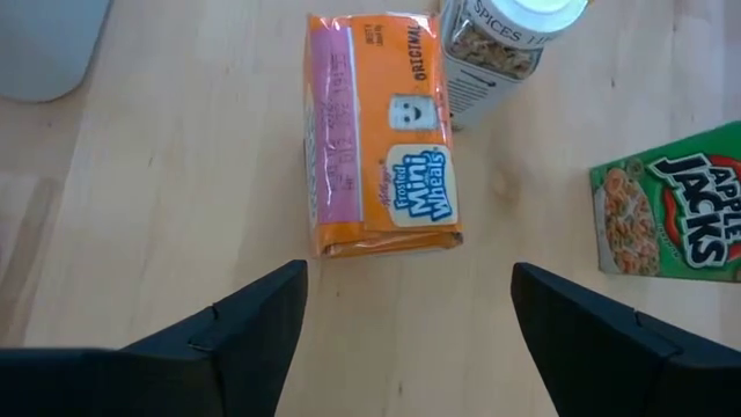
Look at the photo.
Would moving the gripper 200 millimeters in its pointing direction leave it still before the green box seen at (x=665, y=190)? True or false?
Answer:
False
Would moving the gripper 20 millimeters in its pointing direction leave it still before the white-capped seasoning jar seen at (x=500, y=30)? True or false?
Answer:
True
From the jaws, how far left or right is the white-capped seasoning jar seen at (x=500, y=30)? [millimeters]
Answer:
37 millimeters right
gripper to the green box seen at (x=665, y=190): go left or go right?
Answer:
Right
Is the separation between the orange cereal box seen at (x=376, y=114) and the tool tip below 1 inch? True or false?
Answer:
False
